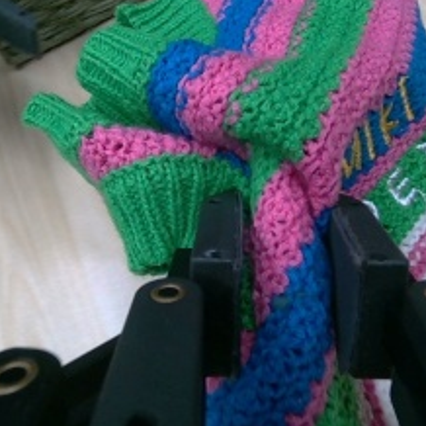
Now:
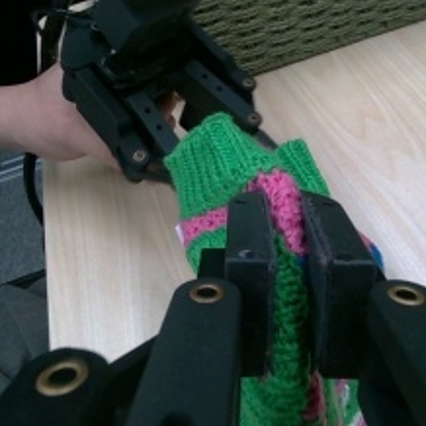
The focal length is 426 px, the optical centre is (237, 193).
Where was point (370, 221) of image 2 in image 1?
hidden
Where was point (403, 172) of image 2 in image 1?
hidden
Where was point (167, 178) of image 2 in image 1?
moved
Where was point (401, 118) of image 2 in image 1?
hidden
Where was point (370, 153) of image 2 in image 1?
hidden
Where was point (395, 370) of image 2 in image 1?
on the gripper
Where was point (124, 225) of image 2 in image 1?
out of view
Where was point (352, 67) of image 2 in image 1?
out of view
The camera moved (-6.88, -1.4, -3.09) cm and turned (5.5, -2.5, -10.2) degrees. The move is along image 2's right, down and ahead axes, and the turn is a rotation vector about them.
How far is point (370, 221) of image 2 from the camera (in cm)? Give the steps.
In image 1: hidden, so can't triangulate
Depth ~ 26.4 cm
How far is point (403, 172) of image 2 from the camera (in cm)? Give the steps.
In image 1: hidden, so can't triangulate
Depth ~ 28.1 cm
